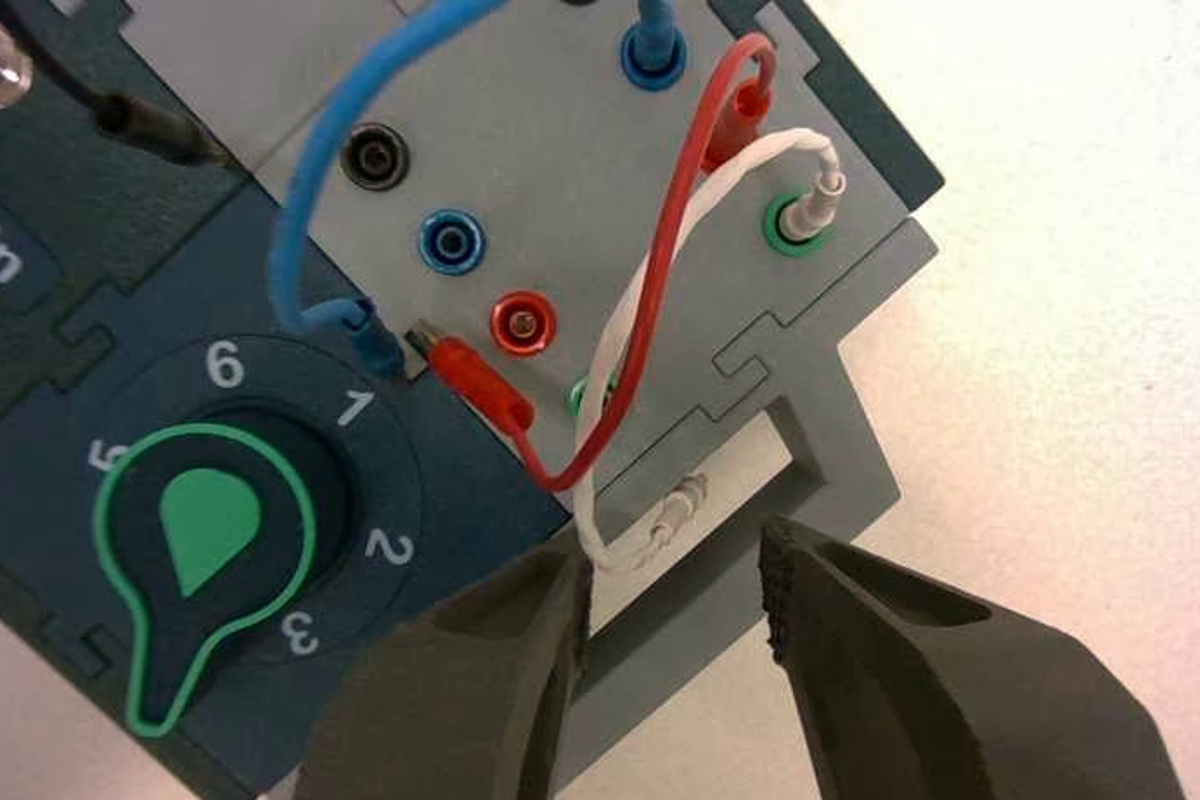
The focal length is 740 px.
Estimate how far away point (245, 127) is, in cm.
15.2
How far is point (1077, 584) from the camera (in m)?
0.264
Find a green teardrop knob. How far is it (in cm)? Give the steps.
Pixel: (205, 554)
Opposite edges: (109, 471), (265, 621)
Span in pixels = √((265 − 109)² + (621 − 471)²) = 216 px
Actual span ≈ 4.1 cm
Depth = focal length × actual span / span in pixels = 740 × 4.1 / 216 = 14.0 cm
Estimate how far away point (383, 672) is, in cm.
7.8
